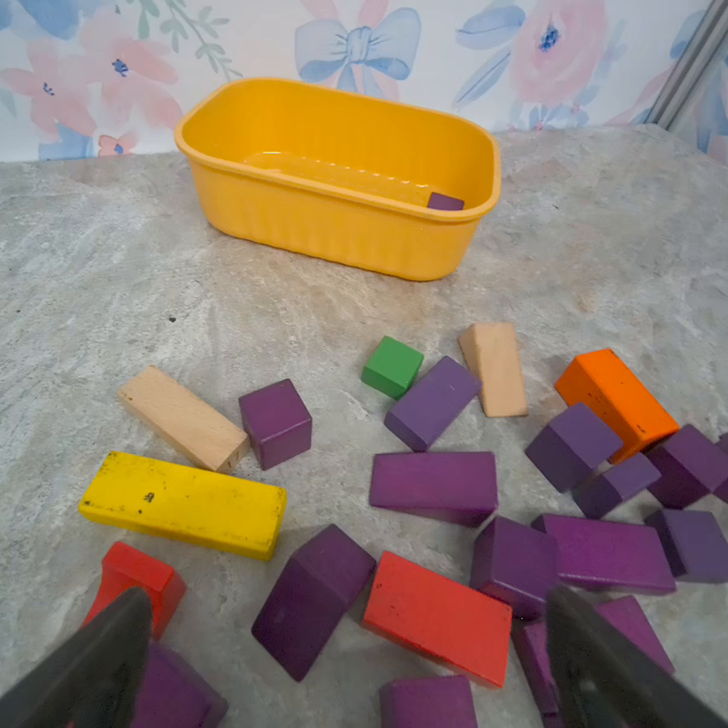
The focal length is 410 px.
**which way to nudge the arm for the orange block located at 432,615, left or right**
right

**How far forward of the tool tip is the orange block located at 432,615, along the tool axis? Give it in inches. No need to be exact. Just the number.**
2

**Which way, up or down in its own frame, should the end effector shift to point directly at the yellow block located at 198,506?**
down

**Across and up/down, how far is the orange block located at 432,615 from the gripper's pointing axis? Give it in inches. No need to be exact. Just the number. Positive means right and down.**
[1, 3]

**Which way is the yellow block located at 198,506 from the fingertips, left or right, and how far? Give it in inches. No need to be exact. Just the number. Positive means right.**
-3

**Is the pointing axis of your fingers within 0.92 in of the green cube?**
No.

